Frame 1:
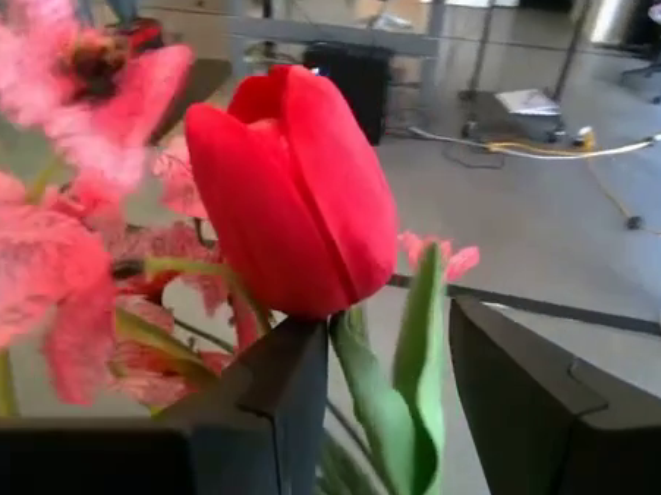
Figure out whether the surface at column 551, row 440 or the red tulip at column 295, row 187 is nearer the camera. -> The surface at column 551, row 440.
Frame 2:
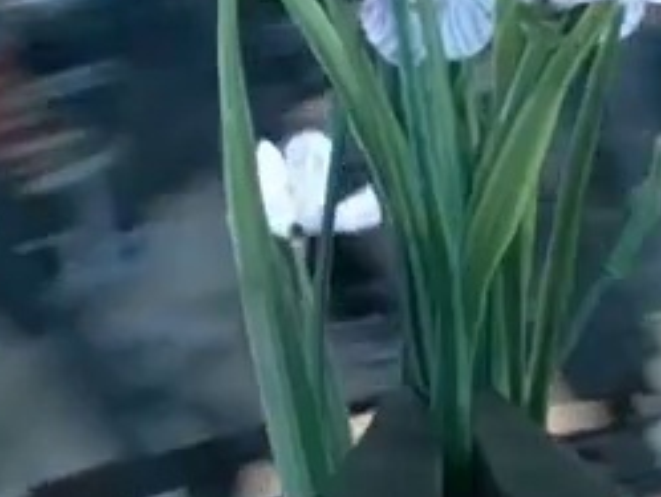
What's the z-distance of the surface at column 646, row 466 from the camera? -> 65.0 cm.
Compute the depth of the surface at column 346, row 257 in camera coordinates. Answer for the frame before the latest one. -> 9.6 cm.
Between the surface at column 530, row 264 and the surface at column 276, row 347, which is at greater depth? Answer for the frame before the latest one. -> The surface at column 530, row 264.
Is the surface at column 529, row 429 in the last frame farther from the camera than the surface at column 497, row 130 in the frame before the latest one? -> No.
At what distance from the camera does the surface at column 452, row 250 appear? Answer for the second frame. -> 10.0 cm.
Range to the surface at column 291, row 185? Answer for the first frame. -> 9.2 cm.
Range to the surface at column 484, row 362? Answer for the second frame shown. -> 10.1 cm.
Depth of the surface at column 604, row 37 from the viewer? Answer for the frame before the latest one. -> 411.2 cm.
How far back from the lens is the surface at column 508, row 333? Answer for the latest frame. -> 10.3 cm.
